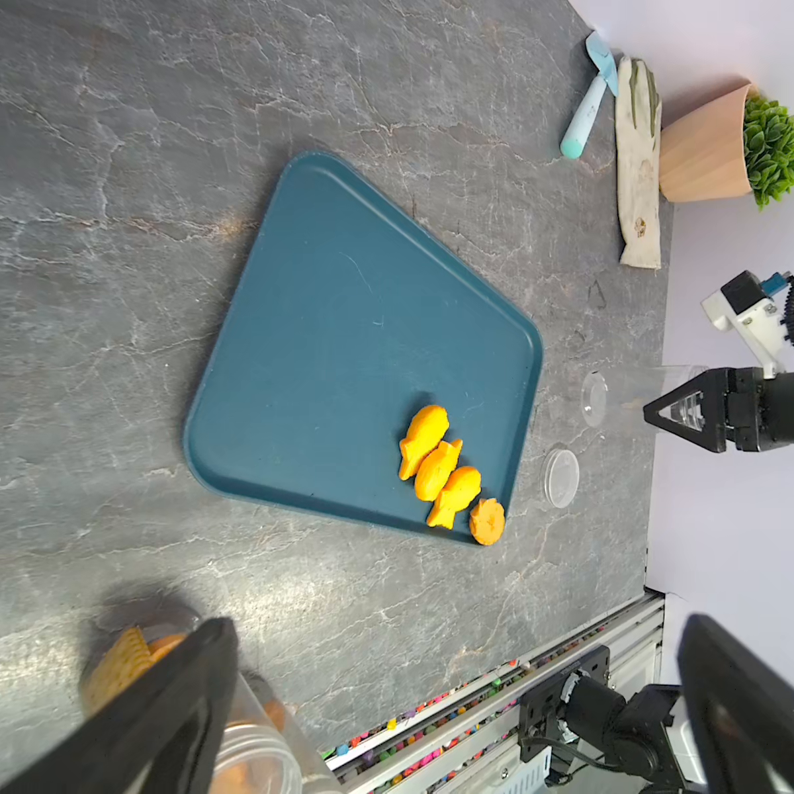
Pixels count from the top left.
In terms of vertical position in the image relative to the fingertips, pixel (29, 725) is further down.
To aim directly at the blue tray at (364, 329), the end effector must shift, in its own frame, down.
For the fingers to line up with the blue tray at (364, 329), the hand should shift 6.1 centimeters to the left.
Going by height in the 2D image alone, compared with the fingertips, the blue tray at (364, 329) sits higher.
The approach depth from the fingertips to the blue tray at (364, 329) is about 25.5 centimeters.
